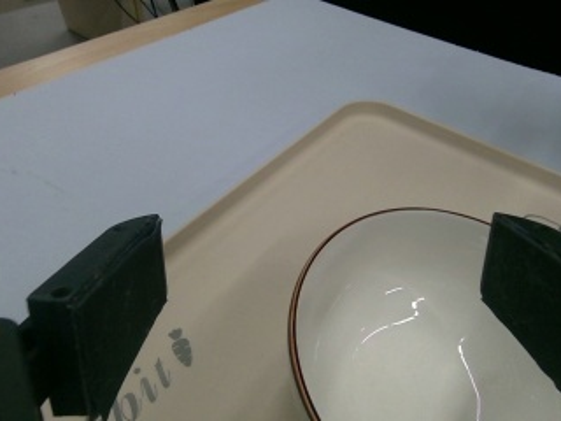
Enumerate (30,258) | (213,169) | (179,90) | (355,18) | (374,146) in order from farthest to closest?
(355,18) → (179,90) → (374,146) → (213,169) → (30,258)

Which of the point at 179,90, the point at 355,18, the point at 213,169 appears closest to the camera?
the point at 213,169

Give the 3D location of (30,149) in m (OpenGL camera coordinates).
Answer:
(-0.182, 0.044, -0.276)

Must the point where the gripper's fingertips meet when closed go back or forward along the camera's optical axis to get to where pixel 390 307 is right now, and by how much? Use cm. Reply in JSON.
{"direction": "forward", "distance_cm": 6.1}

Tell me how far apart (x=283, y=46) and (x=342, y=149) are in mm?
187

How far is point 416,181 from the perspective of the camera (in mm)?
276

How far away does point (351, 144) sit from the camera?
0.301 meters

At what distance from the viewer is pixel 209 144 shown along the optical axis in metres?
0.294

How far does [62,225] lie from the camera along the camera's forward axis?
0.231m

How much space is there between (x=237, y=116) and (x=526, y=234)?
26.9 cm

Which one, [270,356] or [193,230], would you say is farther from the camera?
[193,230]

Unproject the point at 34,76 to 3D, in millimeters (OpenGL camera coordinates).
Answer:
(-248, 135, -382)

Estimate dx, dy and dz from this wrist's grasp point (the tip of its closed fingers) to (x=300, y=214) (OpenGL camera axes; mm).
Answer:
(3, 5, -132)

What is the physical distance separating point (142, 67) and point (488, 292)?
36.6cm

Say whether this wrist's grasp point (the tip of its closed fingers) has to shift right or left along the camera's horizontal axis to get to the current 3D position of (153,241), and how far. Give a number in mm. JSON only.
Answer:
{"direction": "left", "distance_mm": 39}

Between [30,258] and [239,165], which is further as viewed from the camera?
[239,165]

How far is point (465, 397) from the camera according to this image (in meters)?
0.170

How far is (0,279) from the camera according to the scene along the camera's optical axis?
8.01 inches

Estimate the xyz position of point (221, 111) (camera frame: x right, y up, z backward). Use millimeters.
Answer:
(-50, 85, -325)

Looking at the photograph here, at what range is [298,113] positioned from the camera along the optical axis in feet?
1.087

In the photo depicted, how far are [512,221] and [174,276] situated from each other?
168 millimetres

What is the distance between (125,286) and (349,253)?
104 millimetres

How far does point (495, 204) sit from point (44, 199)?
302 millimetres

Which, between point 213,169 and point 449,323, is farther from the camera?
point 213,169

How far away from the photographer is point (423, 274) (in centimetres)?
17.0

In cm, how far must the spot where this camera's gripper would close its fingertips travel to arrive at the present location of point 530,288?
5.5

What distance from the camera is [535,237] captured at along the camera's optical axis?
0.080 m
